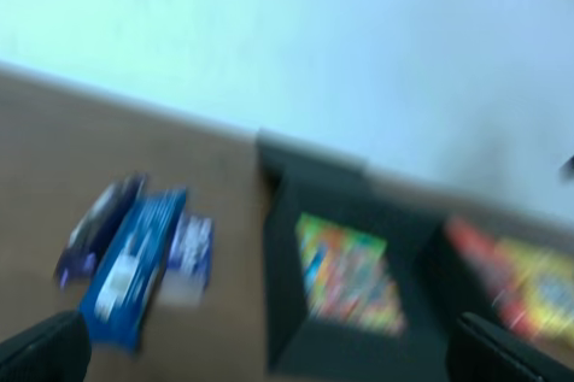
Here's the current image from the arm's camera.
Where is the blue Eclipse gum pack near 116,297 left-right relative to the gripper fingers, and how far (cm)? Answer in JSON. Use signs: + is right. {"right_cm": -11}
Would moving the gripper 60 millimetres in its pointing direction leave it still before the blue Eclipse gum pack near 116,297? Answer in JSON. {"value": true}
